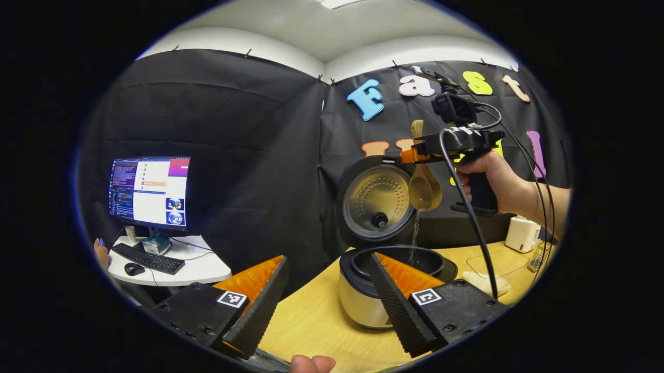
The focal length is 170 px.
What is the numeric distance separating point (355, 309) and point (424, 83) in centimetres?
114.1

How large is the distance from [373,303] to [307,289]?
0.834 ft

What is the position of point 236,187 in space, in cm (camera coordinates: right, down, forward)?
(-46.8, -0.4, 72.1)

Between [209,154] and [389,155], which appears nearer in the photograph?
[209,154]

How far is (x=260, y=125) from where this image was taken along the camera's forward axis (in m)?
0.76

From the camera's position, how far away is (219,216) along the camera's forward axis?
0.66 m

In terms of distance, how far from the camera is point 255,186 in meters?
0.78

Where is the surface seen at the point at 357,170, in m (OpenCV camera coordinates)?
(0.054, -0.042, 0.332)

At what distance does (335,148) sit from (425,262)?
32.71 inches

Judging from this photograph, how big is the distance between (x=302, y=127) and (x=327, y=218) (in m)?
0.65

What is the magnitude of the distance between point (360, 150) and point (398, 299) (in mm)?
903

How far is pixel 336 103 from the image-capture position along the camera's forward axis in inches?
40.15

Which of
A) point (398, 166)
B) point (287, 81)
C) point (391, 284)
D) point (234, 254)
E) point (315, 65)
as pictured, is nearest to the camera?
point (391, 284)

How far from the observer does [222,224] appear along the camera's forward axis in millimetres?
661

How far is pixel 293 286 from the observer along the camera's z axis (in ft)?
2.68

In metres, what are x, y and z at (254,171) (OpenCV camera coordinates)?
(-0.391, -0.096, 0.782)

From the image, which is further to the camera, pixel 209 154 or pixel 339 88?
pixel 339 88

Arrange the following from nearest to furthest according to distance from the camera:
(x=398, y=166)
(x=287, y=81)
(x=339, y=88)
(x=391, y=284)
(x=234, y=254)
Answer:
(x=391, y=284), (x=398, y=166), (x=234, y=254), (x=287, y=81), (x=339, y=88)

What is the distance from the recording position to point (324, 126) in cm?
101.3

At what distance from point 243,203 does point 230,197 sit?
77mm

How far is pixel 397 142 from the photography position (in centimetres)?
77.7

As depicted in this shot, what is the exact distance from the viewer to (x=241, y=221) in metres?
0.72

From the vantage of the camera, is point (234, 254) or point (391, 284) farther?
point (234, 254)
